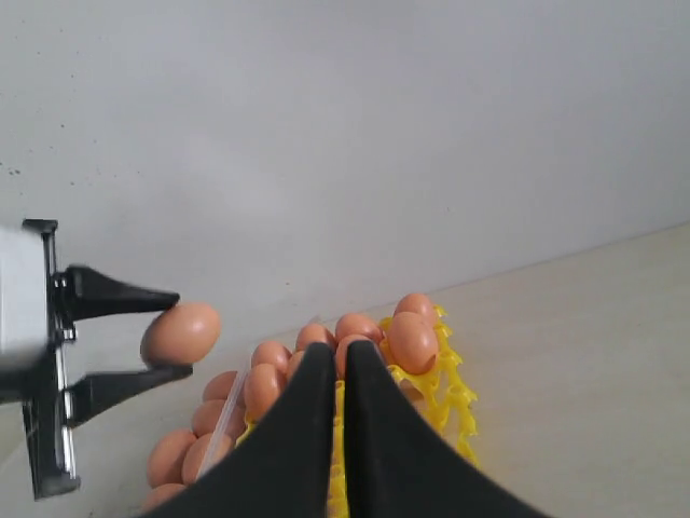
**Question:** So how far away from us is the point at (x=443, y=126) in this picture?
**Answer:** 56.7 cm

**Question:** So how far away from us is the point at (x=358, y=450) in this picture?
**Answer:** 8.1 cm

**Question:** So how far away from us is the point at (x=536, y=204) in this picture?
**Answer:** 59.6 cm

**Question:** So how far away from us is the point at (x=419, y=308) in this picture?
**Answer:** 47.9 cm

